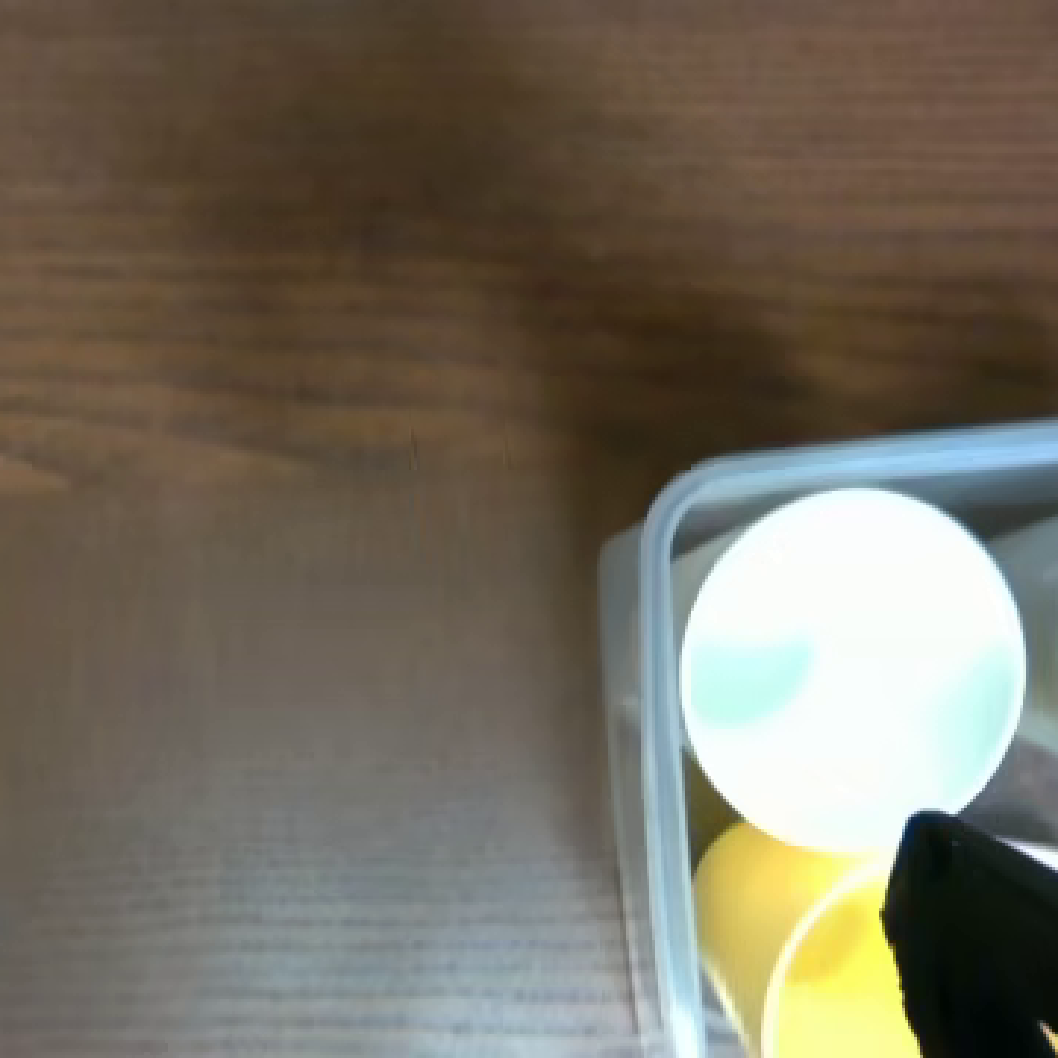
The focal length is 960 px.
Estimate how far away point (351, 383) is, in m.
0.294
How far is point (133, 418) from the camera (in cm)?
29.1
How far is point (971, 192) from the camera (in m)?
0.305
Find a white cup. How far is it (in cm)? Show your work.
Position in the image: (850, 633)
Opposite edges: (834, 493), (869, 847)
Size in the image = √((869 − 834)² + (847 − 493)²) = 356 px
True size ≈ 7.8 cm
Depth = focal length × true size ÷ size in the image = 960 × 7.8 ÷ 356 = 21.0 cm
